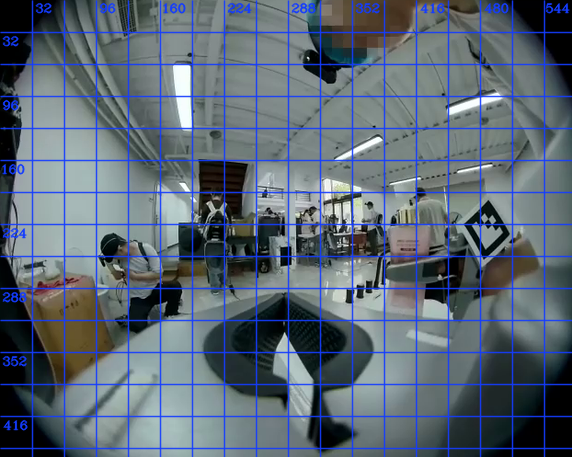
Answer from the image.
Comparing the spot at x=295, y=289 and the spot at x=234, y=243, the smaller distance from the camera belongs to the spot at x=295, y=289.
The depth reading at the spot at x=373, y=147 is 2.8m.
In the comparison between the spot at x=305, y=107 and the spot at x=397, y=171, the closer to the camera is the spot at x=305, y=107.
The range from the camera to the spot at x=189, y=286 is 2.1m.
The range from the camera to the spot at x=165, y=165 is 2.6m.
